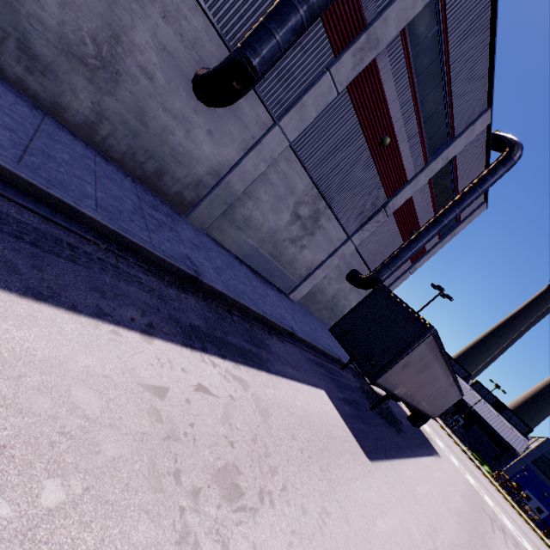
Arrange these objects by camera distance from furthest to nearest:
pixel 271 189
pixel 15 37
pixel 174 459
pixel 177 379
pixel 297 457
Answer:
pixel 271 189, pixel 15 37, pixel 297 457, pixel 177 379, pixel 174 459

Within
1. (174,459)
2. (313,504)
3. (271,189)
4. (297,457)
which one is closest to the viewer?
(174,459)

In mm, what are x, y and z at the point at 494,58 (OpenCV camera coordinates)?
(10168, -10008, 12734)

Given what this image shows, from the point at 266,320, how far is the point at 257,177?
18.6 feet

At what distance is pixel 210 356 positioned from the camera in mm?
5148

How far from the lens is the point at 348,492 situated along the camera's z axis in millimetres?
5355

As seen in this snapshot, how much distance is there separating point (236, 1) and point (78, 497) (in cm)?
1091

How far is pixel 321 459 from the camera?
5.52 meters

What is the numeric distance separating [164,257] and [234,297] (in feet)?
7.98

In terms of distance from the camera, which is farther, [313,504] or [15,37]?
[15,37]

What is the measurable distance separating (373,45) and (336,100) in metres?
2.03

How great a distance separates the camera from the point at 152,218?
7531 mm

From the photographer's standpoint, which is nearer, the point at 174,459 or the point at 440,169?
the point at 174,459

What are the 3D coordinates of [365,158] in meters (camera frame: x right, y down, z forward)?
(4.32, -5.55, 13.12)

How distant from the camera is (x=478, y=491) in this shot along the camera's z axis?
1980 cm

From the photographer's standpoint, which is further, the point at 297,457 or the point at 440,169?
the point at 440,169

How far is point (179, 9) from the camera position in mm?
7277

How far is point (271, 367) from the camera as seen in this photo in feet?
23.1

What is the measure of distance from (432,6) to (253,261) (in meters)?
12.3

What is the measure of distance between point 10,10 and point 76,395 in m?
8.74

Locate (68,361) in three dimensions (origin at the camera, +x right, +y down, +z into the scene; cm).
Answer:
(-216, 90, 288)

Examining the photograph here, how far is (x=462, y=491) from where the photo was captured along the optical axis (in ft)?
48.7

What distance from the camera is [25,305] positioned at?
2.97 m
